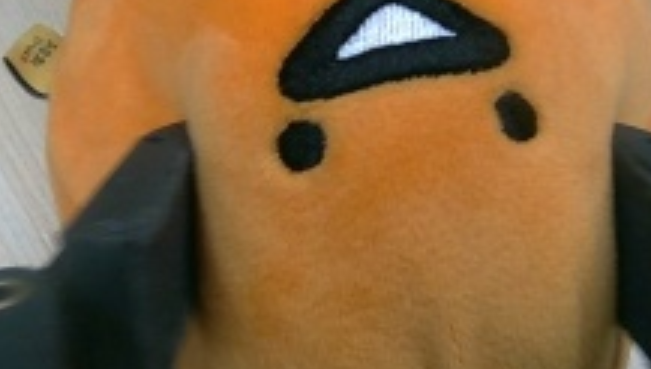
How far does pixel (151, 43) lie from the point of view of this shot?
9.2 cm or so.
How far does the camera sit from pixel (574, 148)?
Roughly 8.0 cm from the viewpoint.
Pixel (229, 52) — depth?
It's roughly 8.1 cm from the lens.
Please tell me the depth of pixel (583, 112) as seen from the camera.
Close to 8.2 cm.
